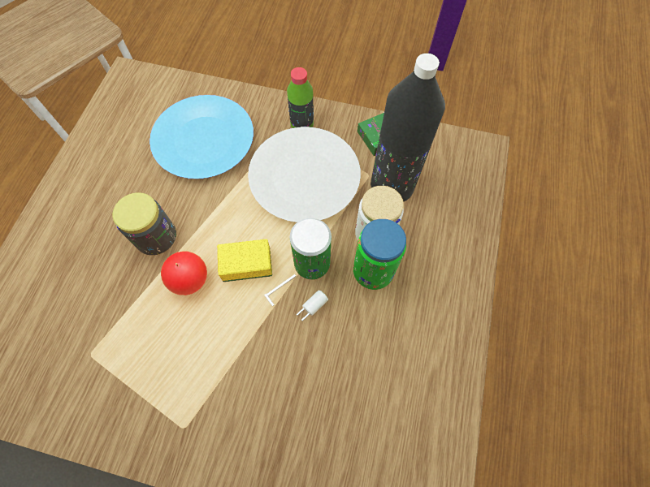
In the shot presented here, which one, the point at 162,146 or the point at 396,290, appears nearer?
the point at 396,290

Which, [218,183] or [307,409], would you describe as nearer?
[307,409]

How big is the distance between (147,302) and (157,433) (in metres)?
0.218

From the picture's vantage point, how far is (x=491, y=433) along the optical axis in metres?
1.484

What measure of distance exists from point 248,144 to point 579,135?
5.838 feet

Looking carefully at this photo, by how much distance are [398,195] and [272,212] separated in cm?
24.0

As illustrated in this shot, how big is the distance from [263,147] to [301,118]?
0.316ft

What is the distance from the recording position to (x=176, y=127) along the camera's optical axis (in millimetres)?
903

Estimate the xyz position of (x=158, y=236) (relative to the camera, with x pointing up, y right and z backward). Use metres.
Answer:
(0.012, -0.288, -0.741)

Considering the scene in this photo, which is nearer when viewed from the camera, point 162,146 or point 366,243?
point 366,243

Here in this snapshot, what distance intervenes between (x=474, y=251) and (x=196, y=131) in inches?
24.15

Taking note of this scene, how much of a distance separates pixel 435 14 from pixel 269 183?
6.495 feet

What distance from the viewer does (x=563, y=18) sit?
2.311 metres

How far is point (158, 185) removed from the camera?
85.3 cm

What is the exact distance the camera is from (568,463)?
1.448 metres

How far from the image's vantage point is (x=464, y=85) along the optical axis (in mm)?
2116

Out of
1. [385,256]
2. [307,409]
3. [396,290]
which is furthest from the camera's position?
[396,290]

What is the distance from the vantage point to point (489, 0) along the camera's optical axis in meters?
2.364

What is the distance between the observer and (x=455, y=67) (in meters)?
2.163

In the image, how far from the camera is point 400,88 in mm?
617

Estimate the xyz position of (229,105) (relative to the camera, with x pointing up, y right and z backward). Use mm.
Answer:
(293, -203, -915)

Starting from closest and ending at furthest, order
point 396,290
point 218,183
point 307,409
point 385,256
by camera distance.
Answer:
point 385,256 → point 307,409 → point 396,290 → point 218,183

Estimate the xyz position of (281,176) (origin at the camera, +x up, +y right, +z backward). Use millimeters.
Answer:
(134, -87, -858)
